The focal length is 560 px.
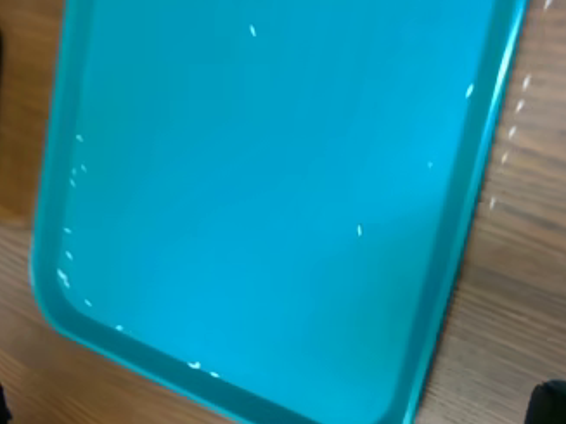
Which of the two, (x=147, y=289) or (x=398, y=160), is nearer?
(x=398, y=160)

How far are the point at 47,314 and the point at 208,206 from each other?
164mm

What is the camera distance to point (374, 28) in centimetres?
31.7

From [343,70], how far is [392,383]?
0.183 m

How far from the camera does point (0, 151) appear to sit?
0.462 meters

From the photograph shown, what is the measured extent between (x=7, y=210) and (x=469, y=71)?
0.376 meters

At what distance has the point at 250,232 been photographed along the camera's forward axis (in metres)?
0.360

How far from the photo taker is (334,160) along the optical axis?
33.2 centimetres

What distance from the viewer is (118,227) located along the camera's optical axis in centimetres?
40.7

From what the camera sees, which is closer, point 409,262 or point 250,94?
point 409,262

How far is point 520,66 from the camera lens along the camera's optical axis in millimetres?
289

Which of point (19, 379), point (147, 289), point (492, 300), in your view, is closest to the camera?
point (492, 300)

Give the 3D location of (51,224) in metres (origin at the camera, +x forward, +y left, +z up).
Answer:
(0.428, 0.180, -0.009)

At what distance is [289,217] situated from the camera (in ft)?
1.137

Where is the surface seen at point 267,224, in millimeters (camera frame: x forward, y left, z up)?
(354, 10, -7)

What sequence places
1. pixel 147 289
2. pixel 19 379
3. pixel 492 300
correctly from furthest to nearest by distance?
pixel 19 379
pixel 147 289
pixel 492 300

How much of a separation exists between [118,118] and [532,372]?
1.014 ft

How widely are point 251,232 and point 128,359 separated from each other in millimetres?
135

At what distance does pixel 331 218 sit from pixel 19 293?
0.940 feet

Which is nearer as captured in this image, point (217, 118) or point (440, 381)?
point (440, 381)

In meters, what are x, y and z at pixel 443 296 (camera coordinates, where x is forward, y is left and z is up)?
(0.306, -0.086, -0.046)

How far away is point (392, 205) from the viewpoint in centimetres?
31.9

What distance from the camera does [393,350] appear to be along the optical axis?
0.324 metres
